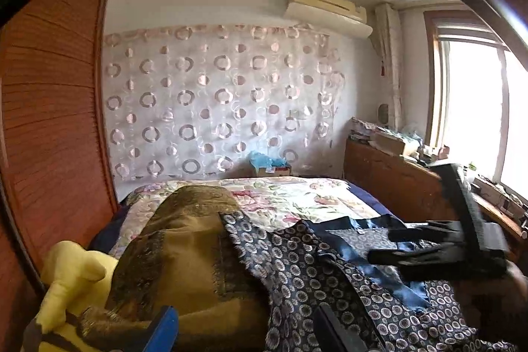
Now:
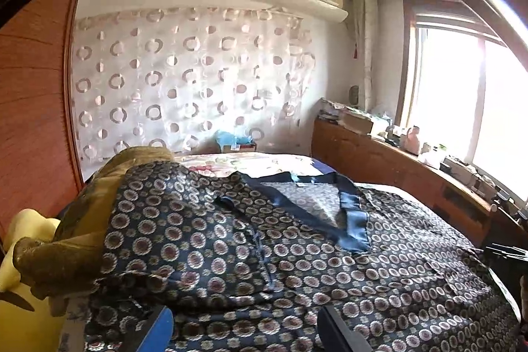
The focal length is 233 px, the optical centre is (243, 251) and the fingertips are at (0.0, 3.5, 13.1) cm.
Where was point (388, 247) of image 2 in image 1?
[443, 300]
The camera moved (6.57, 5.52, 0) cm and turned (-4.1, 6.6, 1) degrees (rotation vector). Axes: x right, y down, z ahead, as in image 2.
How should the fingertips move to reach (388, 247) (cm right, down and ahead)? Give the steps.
Same point in image 1: (443, 300)
Lens distortion: too large to triangulate
Depth ≈ 28.3 cm
Right of the camera ≈ 20.6 cm
Down from the camera ≈ -0.5 cm
Offset = (right, down, depth) - fingertips = (20.6, -0.5, 28.3) - (0.0, 3.5, 13.1) = (20.6, -4.0, 15.2) cm
If I closed now, would that point be between the fingertips? no
